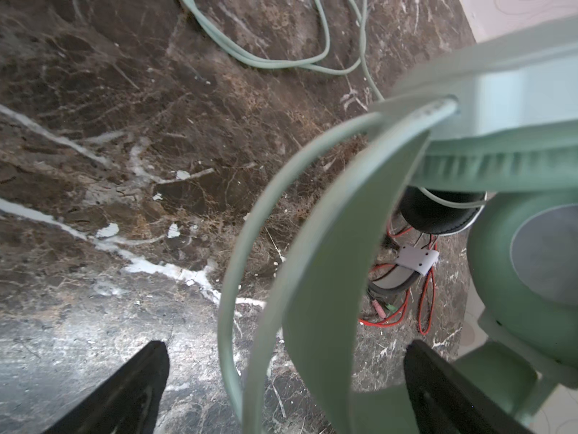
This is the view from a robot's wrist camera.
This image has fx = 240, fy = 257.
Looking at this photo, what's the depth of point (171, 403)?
approx. 184 millimetres
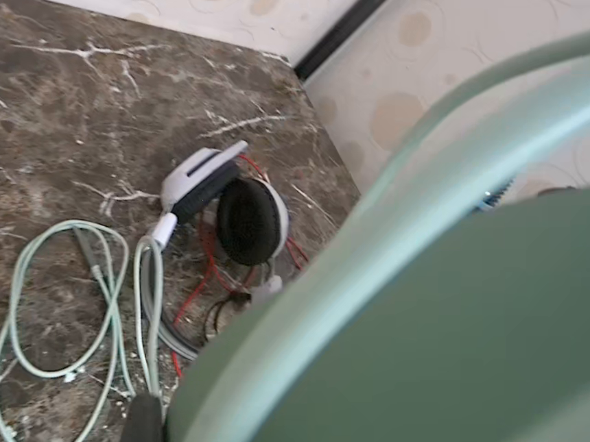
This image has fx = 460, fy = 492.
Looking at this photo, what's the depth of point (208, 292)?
approx. 546 millimetres
